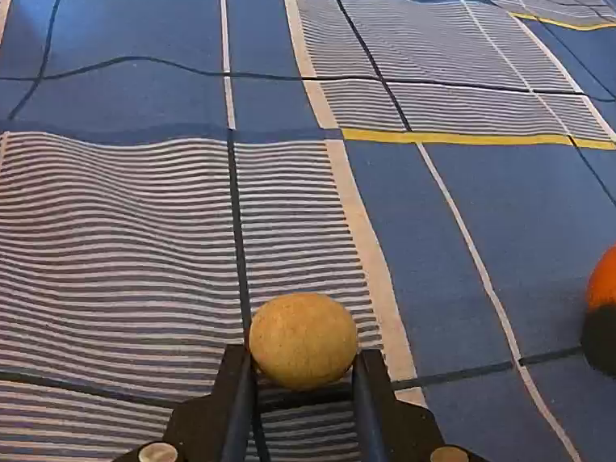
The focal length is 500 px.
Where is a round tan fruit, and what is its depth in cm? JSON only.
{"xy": [302, 333], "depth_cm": 11.0}
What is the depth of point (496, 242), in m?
0.170
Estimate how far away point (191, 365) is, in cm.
12.4
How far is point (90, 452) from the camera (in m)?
0.103
